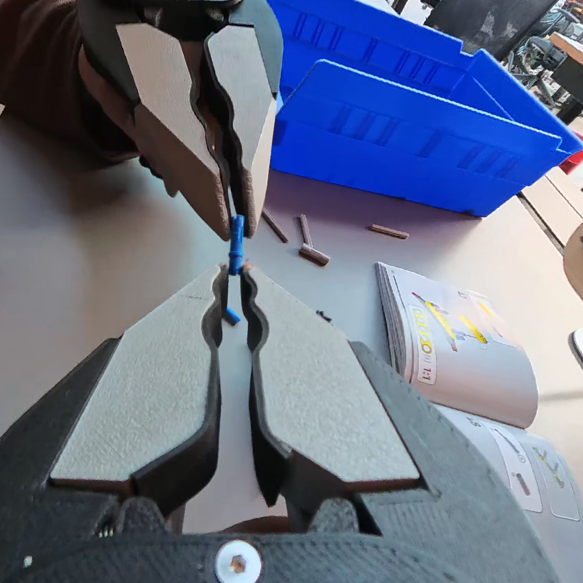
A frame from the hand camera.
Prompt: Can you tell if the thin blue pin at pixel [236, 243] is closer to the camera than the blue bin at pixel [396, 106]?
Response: Yes.

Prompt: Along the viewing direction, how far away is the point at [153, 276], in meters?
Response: 0.233 meters.

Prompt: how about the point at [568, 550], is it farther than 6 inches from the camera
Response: Yes.

